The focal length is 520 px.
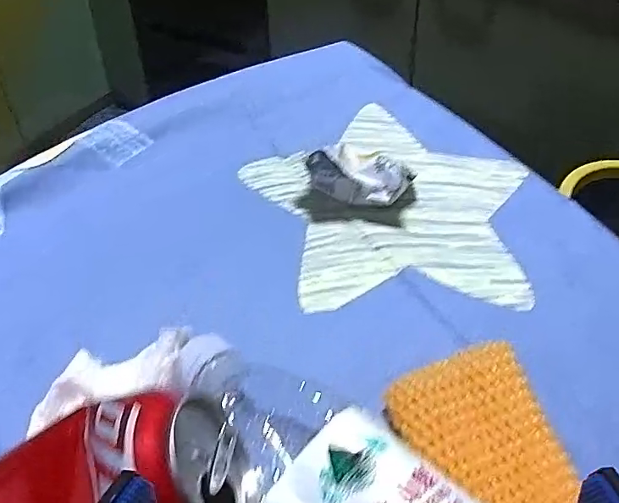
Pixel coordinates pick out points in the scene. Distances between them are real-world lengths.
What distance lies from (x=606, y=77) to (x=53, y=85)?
5.590 feet

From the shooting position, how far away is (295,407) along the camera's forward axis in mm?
207

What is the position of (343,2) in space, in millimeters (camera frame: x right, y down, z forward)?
(59, -534, 1020)

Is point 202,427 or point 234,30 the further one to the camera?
point 234,30

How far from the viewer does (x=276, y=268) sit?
1.071ft

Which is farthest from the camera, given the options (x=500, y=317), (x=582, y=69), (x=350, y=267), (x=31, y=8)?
(x=31, y=8)

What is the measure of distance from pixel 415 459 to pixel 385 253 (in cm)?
16.8

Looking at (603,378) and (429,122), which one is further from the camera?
(429,122)

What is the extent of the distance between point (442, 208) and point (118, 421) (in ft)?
0.886

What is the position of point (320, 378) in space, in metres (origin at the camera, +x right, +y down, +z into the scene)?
(0.005, 0.067, 0.270)

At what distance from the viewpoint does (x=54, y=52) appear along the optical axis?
5.220ft

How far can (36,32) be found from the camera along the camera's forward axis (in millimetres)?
1496

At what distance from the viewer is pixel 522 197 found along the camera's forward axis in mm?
367

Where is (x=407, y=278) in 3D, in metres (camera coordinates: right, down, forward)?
(0.060, 0.016, 0.315)

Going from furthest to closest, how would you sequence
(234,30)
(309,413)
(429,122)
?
(234,30), (429,122), (309,413)

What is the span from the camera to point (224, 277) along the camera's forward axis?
32.4 cm

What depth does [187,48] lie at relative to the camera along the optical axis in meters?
1.451

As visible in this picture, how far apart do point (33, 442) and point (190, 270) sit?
6.75 inches

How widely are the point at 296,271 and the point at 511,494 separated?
0.183 meters

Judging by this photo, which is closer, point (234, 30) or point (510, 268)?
point (510, 268)

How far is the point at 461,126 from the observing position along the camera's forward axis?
431mm

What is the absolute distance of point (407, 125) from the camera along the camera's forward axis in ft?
1.412

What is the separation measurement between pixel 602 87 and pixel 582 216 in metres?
0.565
